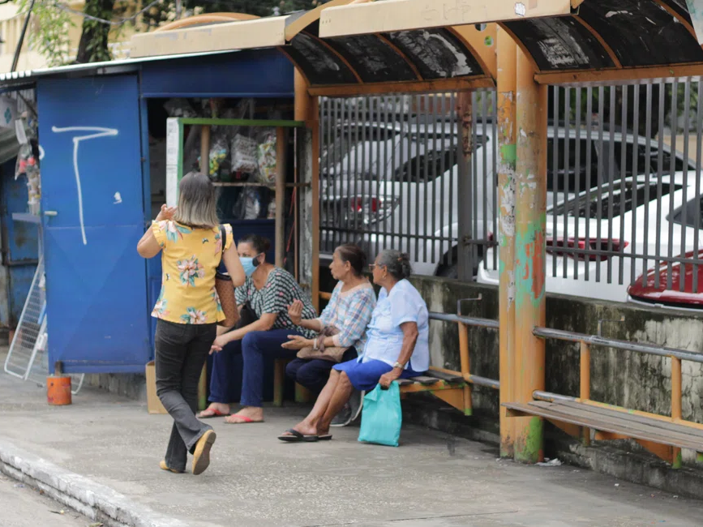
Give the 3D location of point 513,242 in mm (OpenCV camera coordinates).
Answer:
(975, -129, 7713)

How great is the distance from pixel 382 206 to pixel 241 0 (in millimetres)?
6000

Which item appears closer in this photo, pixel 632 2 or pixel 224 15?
pixel 632 2

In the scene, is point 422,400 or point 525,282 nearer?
point 525,282

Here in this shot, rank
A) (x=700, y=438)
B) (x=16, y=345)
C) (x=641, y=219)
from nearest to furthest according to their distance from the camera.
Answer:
(x=700, y=438) → (x=641, y=219) → (x=16, y=345)

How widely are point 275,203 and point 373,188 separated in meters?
0.87

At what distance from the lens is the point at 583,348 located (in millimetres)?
7313

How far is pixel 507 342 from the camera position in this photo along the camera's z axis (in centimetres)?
777

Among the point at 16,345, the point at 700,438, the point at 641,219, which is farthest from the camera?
the point at 16,345

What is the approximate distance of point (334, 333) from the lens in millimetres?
8971

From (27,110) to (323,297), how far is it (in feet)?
9.49

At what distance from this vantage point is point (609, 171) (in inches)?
303

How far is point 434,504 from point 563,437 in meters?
1.48

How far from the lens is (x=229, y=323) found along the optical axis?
24.8 feet

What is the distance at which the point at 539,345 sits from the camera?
7.77 meters

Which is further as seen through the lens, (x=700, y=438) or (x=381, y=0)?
(x=381, y=0)

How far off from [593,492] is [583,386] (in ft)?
2.09

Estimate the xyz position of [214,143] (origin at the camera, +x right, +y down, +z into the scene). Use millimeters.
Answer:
(-1055, -927, 9915)

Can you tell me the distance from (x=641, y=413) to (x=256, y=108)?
15.1 ft

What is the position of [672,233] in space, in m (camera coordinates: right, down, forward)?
(1.83, -0.17, 7.29)

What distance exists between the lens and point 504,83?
25.5 feet

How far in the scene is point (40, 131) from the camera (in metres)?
9.71

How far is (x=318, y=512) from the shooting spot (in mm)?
6480
